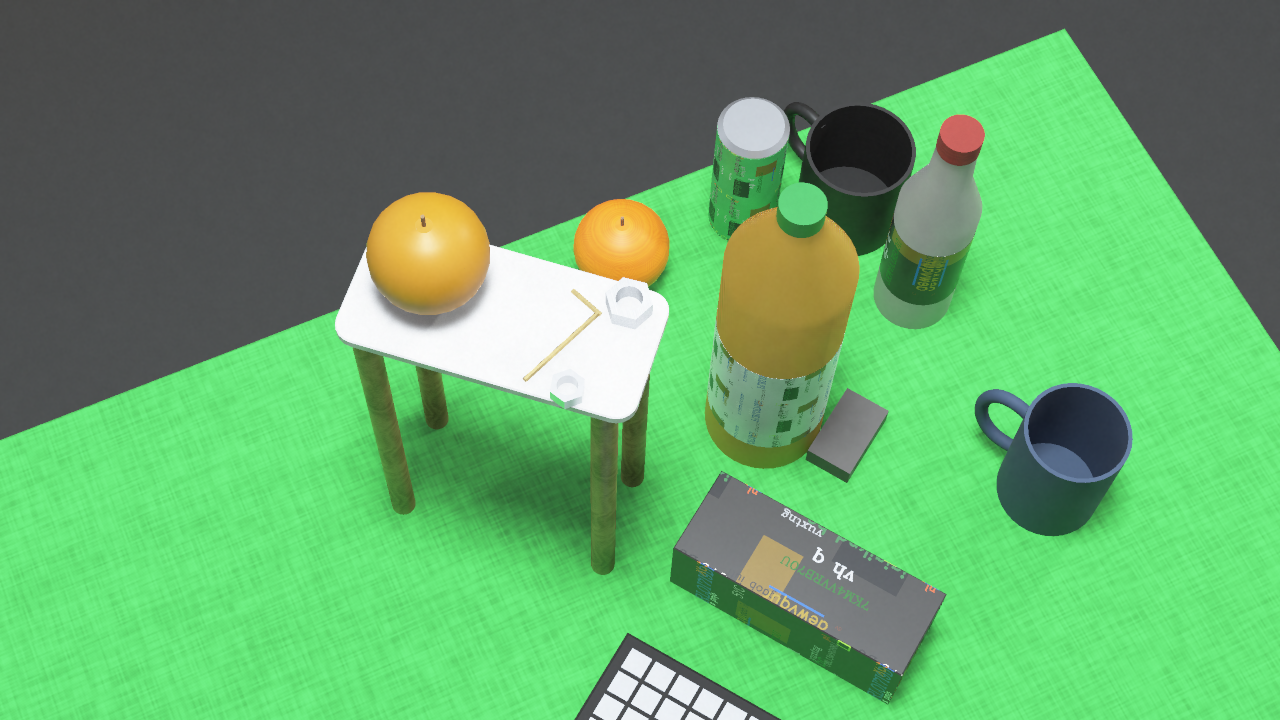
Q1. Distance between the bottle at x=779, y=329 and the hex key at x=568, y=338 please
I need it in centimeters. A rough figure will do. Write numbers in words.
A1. Fifteen centimetres.

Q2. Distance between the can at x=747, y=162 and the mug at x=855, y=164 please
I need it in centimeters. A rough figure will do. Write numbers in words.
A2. Seventeen centimetres.

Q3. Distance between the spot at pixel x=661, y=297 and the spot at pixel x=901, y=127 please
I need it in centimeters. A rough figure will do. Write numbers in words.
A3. Thirty-six centimetres.

